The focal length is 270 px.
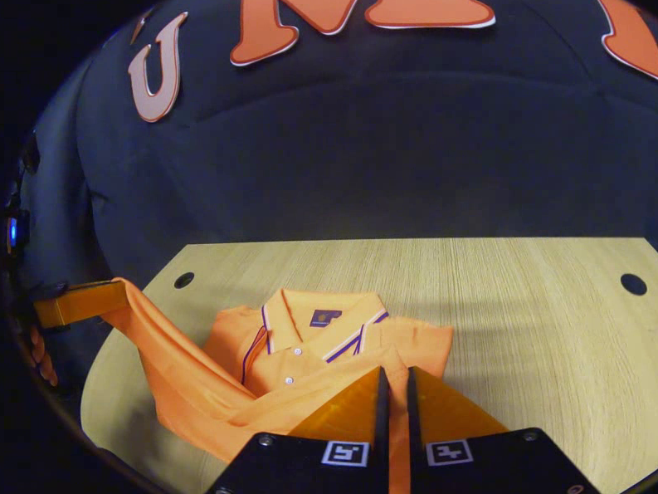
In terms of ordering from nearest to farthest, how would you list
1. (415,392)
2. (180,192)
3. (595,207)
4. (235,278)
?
(415,392) < (595,207) < (235,278) < (180,192)

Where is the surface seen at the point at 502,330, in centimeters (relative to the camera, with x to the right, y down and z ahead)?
(19.1, 10.9, 24.0)

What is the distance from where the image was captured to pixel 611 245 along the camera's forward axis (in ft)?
0.889

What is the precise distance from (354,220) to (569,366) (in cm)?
40.1

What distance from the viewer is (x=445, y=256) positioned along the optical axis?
382mm

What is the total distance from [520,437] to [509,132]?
35.9cm

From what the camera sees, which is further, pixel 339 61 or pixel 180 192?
pixel 180 192

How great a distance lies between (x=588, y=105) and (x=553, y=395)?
15.82 inches

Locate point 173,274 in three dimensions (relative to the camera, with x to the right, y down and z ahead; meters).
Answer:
(-0.377, 0.066, 0.553)

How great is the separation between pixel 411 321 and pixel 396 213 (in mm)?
208

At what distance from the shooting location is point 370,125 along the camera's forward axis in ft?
1.048

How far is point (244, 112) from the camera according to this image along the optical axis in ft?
1.171

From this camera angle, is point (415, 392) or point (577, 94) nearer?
point (415, 392)

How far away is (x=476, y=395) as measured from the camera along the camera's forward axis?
188 millimetres

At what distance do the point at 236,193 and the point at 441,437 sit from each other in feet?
1.699

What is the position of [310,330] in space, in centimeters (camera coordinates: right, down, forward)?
(-2.6, 11.7, 31.9)

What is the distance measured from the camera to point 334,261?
442 mm

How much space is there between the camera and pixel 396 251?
0.425 m

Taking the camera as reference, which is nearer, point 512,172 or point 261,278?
point 512,172

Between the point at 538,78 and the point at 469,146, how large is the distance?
15.1 cm

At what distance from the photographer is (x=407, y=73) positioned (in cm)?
24.9

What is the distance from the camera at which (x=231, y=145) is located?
413 millimetres

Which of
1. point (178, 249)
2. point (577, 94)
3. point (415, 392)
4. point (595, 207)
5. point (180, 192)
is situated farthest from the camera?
point (178, 249)
